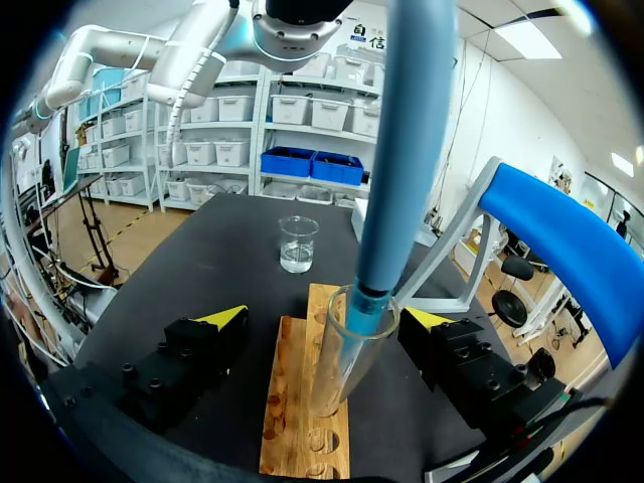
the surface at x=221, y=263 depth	14.0 inches
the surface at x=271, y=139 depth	77.6 inches
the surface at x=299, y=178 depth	67.0 inches
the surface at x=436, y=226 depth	98.6 inches
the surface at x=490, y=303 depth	56.6 inches
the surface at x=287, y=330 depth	8.1 inches
